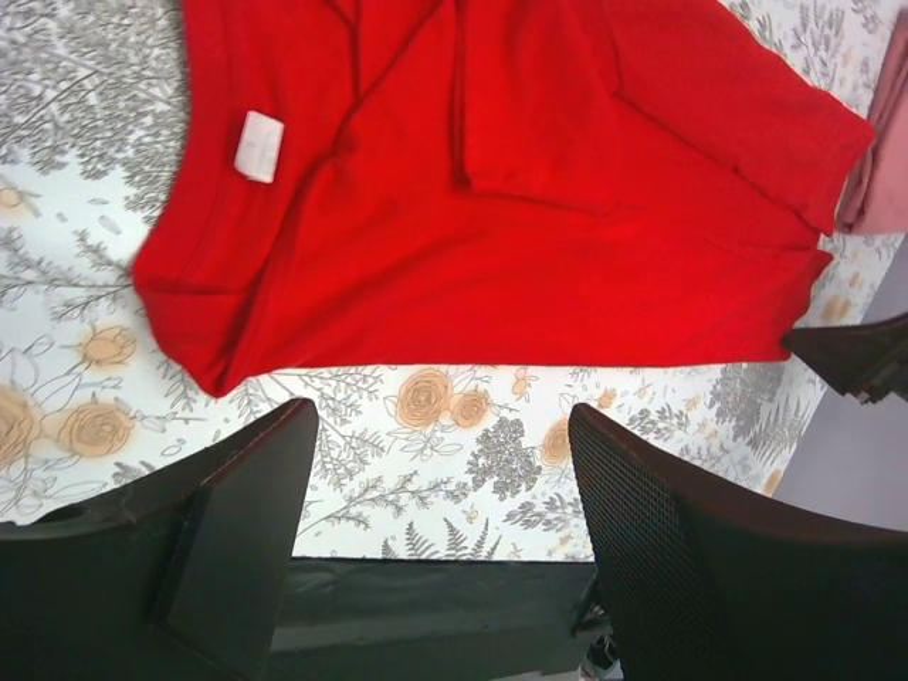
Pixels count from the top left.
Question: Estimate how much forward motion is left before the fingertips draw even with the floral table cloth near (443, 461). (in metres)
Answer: 0.098 m.

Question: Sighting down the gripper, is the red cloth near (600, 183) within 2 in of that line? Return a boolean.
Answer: False

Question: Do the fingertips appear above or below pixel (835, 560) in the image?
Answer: Above.

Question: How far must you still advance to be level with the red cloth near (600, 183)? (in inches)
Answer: 8.3 in.

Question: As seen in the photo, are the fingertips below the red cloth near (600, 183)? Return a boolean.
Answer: True.

